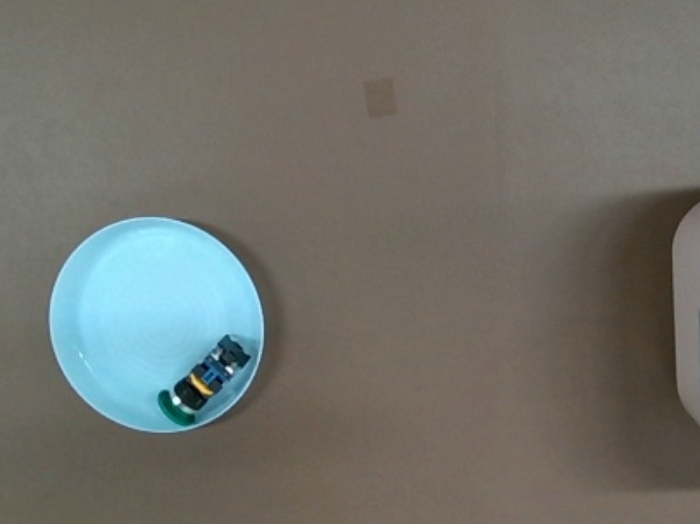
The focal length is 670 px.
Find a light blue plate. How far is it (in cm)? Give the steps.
Pixel: (150, 292)
Opposite edges: (156, 218), (156, 431)
Size in the image = 431 - 218 = 213 px
True size ≈ 18.3 cm
Depth = focal length × true size / size in the image = 670 × 18.3 / 213 = 57.6 cm
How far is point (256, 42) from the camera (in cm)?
53.9
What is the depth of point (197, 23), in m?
0.540
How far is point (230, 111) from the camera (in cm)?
54.9
